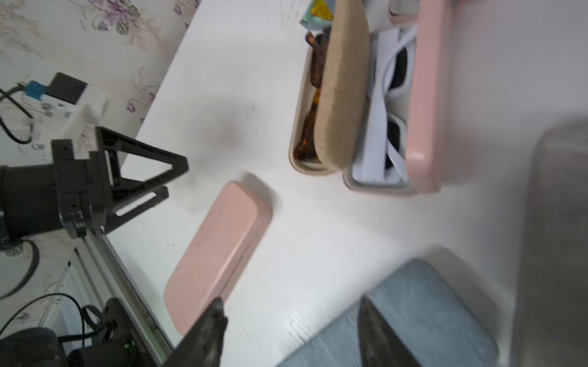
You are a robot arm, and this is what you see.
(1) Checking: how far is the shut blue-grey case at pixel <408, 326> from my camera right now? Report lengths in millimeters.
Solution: 172 millimeters.
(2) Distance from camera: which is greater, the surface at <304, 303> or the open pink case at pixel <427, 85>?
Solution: Looks like the surface at <304, 303>.
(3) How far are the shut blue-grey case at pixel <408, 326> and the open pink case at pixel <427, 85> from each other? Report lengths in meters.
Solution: Roughly 0.15 meters in a straight line.
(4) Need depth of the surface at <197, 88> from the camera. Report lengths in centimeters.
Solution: Maybe 43 centimeters.
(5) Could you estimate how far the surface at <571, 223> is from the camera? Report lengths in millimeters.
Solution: Somewhere near 145 millimeters.
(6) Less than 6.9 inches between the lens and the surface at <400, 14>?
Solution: no
